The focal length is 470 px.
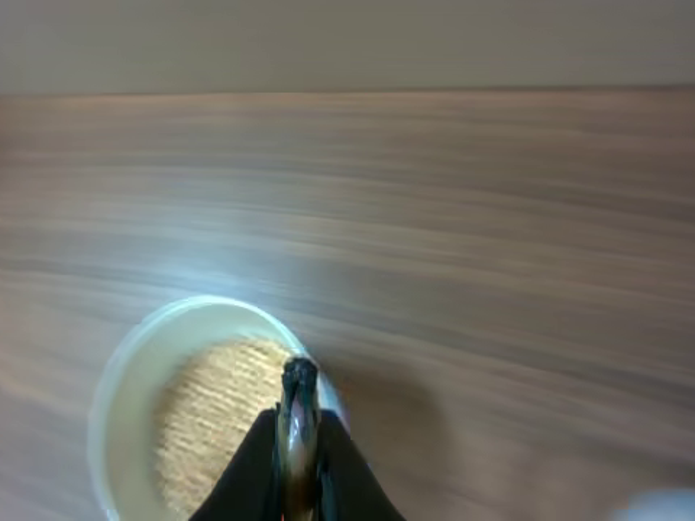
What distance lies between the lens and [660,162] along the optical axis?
37.3cm

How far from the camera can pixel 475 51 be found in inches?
15.62

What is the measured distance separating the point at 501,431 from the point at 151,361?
257mm

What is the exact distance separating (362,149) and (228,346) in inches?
8.73

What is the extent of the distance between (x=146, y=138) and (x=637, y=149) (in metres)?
0.489

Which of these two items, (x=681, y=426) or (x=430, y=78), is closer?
(x=681, y=426)

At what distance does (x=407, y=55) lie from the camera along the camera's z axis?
0.415 metres

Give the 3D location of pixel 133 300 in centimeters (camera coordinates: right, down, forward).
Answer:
(-22.1, 4.1, 46.4)

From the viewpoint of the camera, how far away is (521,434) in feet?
1.105

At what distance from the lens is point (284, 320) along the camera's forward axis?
412mm

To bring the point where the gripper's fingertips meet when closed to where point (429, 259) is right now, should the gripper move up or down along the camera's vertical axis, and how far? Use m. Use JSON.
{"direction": "up", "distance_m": 0.035}

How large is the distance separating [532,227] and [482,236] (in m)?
0.037

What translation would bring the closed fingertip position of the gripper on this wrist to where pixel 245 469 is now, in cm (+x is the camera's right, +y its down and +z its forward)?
(-0.5, -0.5, -2.8)

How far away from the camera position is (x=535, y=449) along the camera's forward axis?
0.332 meters

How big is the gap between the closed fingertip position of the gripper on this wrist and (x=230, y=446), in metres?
0.263

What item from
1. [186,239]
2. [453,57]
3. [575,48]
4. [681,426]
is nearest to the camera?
[681,426]

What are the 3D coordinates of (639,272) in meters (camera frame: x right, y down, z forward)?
(0.205, 0.009, 0.352)

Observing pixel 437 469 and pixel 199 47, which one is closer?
pixel 437 469

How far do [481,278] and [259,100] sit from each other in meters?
0.302

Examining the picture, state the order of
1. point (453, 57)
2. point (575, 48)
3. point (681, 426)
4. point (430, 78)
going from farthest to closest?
1. point (430, 78)
2. point (453, 57)
3. point (575, 48)
4. point (681, 426)

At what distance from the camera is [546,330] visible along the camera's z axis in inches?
13.98

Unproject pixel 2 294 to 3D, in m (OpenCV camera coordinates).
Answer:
(-0.415, 0.041, 0.522)

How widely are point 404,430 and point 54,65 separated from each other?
0.578m

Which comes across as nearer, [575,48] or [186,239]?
[575,48]

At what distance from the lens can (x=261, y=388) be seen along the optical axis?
343mm

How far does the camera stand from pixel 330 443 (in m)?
0.076

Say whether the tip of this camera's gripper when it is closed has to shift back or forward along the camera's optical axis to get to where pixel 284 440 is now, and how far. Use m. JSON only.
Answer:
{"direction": "back", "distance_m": 0.018}
